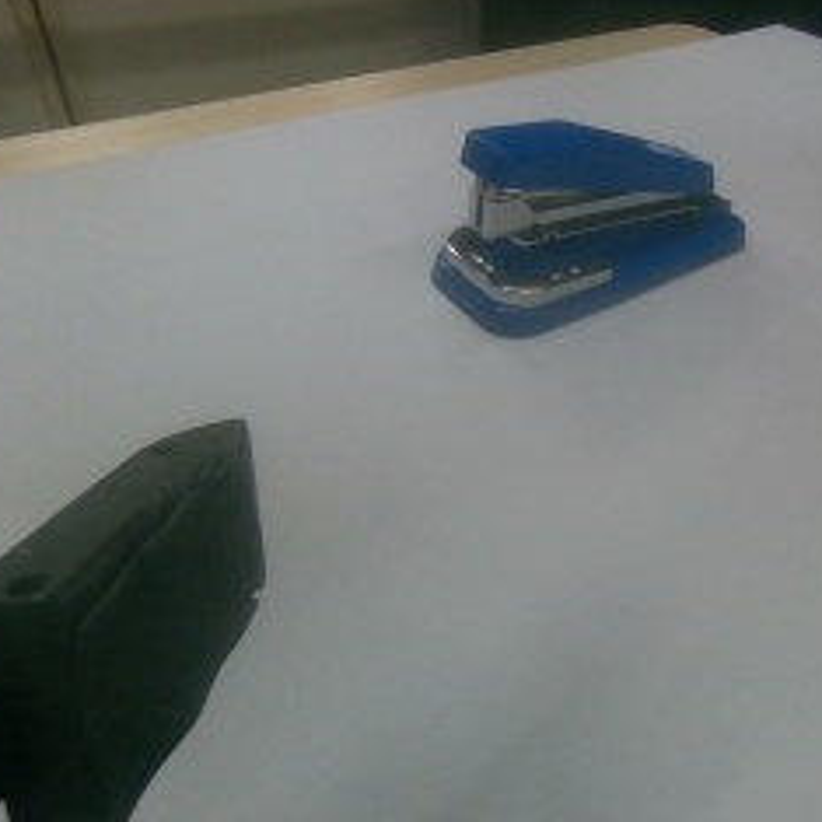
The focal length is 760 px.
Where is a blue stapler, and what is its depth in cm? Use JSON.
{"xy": [599, 218], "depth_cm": 28.7}
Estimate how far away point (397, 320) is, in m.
0.272
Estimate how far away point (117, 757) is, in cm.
5.9
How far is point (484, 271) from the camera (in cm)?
26.8
